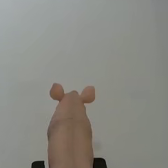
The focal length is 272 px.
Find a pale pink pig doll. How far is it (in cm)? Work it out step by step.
Position in the image: (69, 136)
Opposite edges: (47, 152), (92, 154)
Size in pixels = sqrt((92 - 47)**2 + (154 - 152)**2) = 45 px
Real size ~ 2.7 cm
Distance from the camera = focal length * real size / size in pixels = 272 * 2.7 / 45 = 16.3 cm
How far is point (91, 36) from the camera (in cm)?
33.8
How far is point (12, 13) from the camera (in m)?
0.36
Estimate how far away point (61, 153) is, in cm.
15.8
